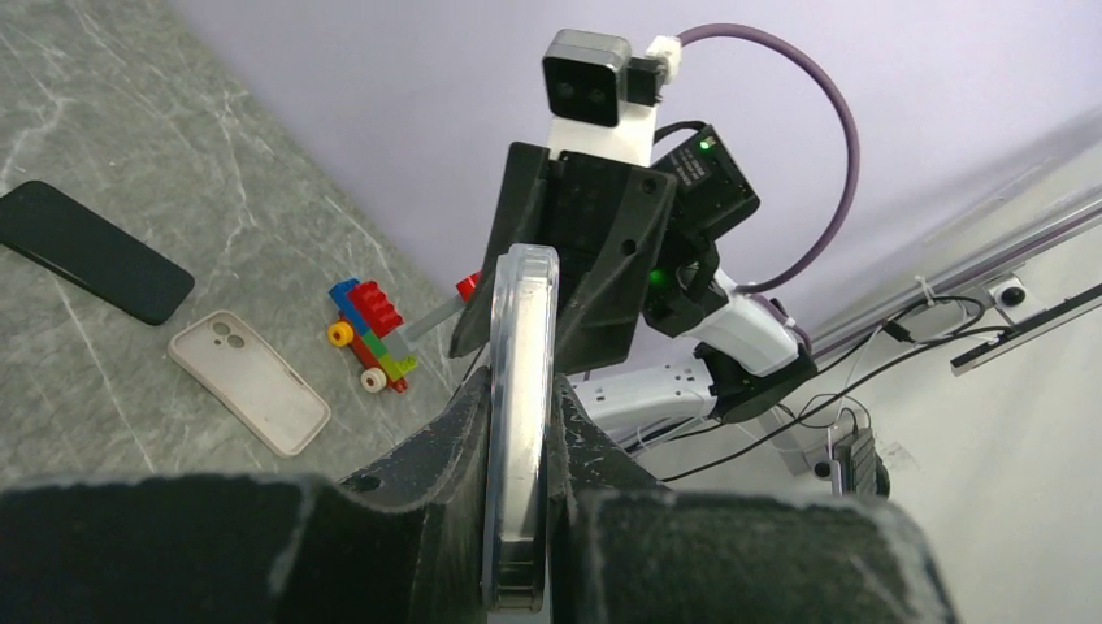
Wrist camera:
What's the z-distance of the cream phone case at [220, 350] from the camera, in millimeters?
530 millimeters

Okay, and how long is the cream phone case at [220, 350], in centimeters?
15.4 centimeters

